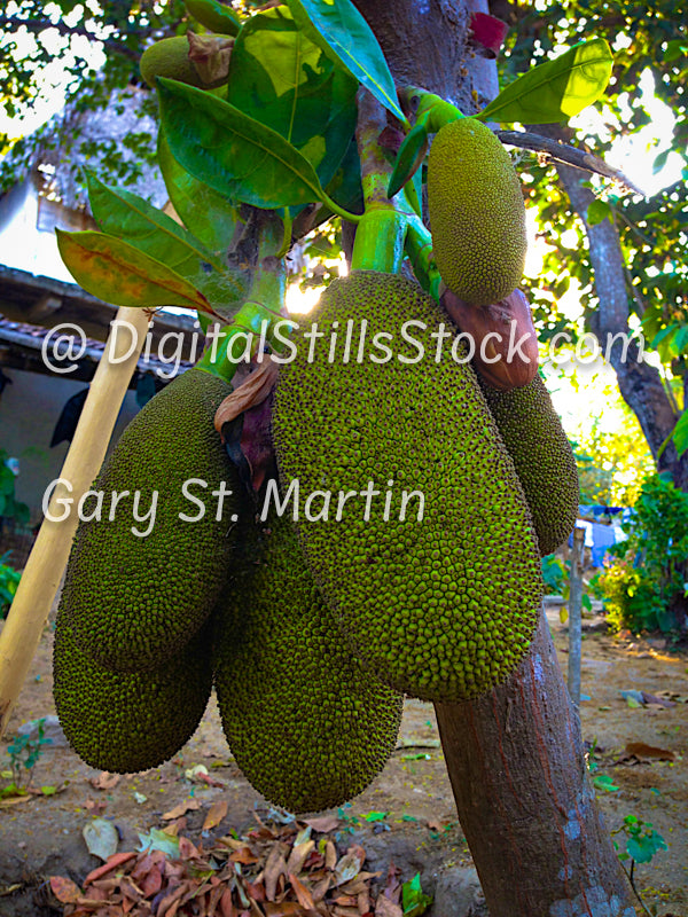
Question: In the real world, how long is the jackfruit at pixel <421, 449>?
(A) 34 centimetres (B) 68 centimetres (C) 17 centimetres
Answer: A

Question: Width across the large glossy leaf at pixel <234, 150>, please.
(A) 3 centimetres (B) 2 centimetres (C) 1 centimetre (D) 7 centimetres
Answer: D

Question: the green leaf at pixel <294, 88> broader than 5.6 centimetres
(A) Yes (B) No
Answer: A

